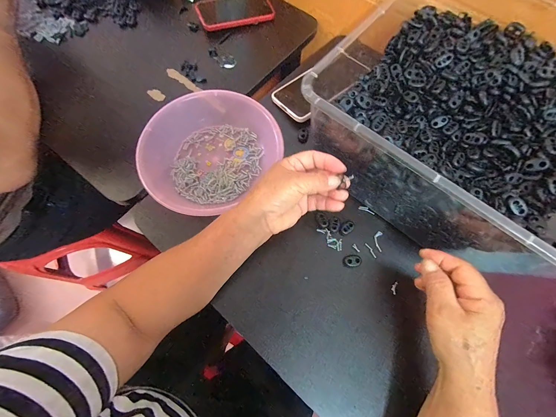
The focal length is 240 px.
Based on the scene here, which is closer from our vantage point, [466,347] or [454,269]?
[466,347]

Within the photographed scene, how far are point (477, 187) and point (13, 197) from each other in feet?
2.330

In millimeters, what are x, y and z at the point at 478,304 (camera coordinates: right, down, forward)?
(177, 85, 212)

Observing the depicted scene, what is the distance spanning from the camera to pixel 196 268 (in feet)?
0.823

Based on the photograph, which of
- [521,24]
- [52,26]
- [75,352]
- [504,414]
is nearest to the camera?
[75,352]

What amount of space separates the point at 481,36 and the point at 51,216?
2.581 feet

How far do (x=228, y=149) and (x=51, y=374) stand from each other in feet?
0.962

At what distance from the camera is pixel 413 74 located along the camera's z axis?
318 millimetres

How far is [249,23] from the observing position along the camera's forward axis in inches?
17.76

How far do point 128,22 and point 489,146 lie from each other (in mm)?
616

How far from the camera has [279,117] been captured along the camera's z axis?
1.332 ft

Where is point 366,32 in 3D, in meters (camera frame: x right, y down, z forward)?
(0.133, -0.263, 0.359)

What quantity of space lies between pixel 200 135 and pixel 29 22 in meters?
0.372

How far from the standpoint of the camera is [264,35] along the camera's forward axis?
0.466m

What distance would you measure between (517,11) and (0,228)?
0.867 m

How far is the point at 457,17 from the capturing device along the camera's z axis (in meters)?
0.319

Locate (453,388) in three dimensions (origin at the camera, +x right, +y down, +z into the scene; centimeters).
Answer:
(15.3, 15.7, 20.9)

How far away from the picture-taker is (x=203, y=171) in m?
0.349

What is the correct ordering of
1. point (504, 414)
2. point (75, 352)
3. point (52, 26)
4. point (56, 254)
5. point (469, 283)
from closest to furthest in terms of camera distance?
1. point (75, 352)
2. point (469, 283)
3. point (52, 26)
4. point (56, 254)
5. point (504, 414)

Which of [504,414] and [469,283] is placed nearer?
[469,283]

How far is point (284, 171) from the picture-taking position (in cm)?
25.9

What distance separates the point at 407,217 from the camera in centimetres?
29.0

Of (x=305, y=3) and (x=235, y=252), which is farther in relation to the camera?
(x=305, y=3)
